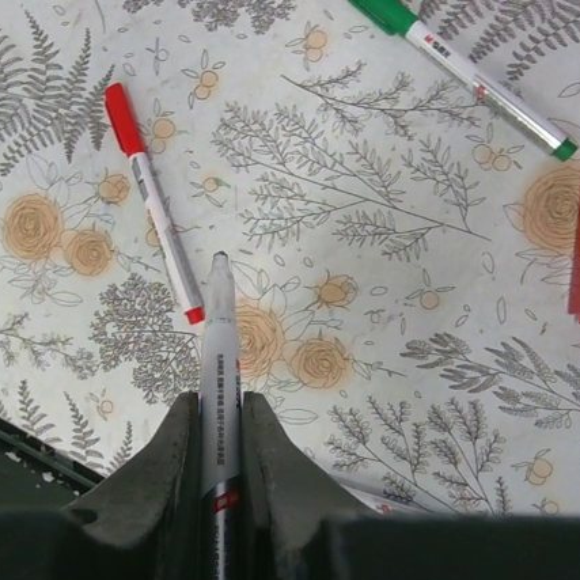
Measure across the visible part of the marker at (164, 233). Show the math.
Real size ≈ 14.2 cm
Edges: (110, 85), (197, 322)
Size in pixels = √((197 − 110)² + (322 − 85)²) = 252 px
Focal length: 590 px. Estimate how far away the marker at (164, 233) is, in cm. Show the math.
Distance = focal length × real size / size in pixels = 590 × 14.2 / 252 = 33.2 cm
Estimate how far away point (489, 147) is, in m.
0.291
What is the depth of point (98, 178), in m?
0.340
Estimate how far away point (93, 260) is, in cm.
34.2
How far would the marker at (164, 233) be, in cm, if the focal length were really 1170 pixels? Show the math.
Distance = focal length × real size / size in pixels = 1170 × 14.2 / 252 = 65.9 cm
